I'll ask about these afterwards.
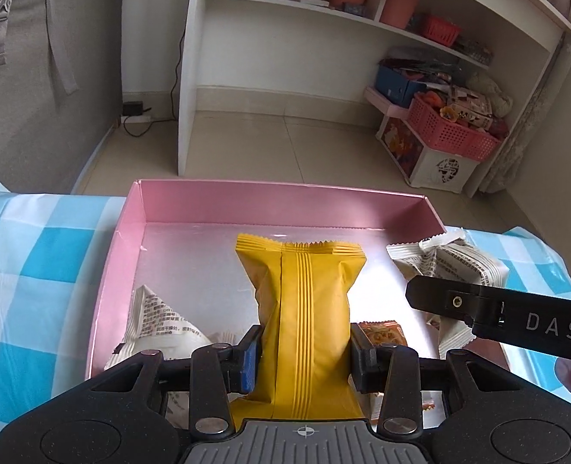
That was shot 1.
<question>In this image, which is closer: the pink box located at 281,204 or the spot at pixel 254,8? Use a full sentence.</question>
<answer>Between the pink box located at 281,204 and the spot at pixel 254,8, the lens is nearest to the pink box located at 281,204.</answer>
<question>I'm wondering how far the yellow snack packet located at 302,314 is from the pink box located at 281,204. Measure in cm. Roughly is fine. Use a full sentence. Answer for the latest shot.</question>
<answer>As the crow flies, the pink box located at 281,204 to the yellow snack packet located at 302,314 is 15 cm.</answer>
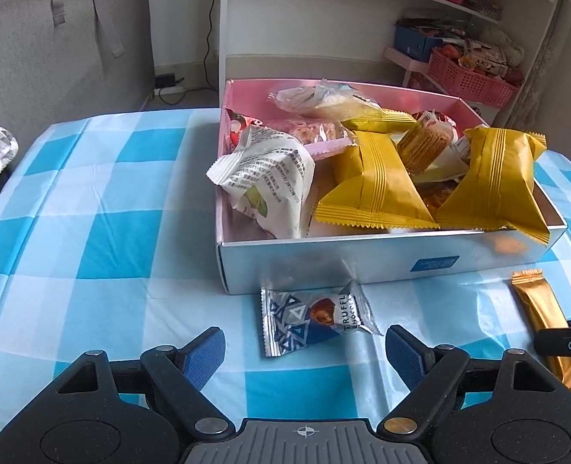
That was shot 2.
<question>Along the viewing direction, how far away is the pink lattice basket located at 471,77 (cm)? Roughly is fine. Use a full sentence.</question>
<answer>From the lens, the pink lattice basket located at 471,77 is about 78 cm away.</answer>
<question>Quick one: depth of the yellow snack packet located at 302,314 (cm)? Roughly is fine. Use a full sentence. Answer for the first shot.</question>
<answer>The z-distance from the camera to the yellow snack packet located at 302,314 is 12 cm.</answer>
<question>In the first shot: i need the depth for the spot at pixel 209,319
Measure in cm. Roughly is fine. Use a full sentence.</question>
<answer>By my estimate, the spot at pixel 209,319 is 20 cm from the camera.</answer>
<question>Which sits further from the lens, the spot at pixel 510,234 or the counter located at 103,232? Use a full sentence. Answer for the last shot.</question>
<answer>In terms of distance to the camera, between the counter located at 103,232 and the spot at pixel 510,234 the larger belongs to the counter located at 103,232.</answer>
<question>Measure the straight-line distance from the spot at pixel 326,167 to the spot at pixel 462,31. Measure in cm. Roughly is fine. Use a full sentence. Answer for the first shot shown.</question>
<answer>Taking depth into account, the spot at pixel 326,167 and the spot at pixel 462,31 are 72 cm apart.</answer>
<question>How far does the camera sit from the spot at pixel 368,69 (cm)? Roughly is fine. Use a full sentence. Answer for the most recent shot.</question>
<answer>From where the picture was taken, the spot at pixel 368,69 is about 114 cm away.</answer>
